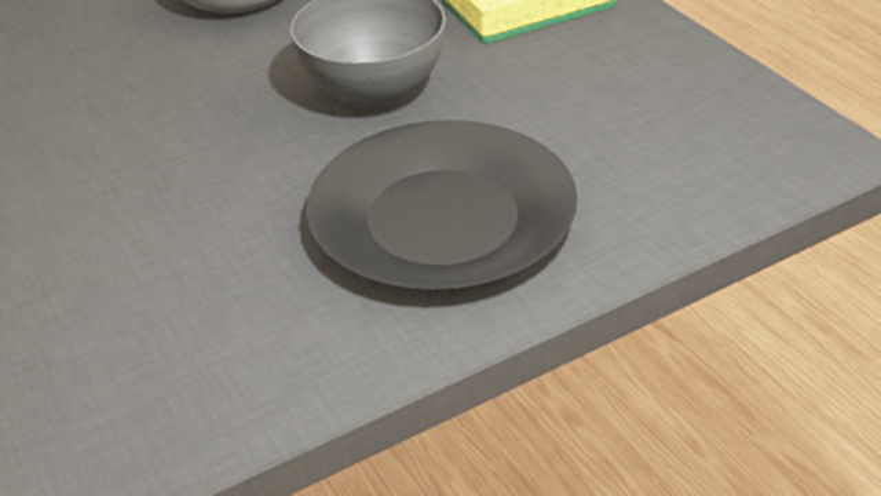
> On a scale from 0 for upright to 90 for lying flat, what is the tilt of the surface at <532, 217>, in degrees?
64 degrees
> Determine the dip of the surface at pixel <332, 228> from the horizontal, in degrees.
21 degrees
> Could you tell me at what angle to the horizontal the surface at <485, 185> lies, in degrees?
1 degree
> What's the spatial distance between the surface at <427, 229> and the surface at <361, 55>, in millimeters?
192 millimetres
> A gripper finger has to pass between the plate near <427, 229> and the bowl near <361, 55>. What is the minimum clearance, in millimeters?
27 millimetres
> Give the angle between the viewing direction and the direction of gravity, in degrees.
49 degrees
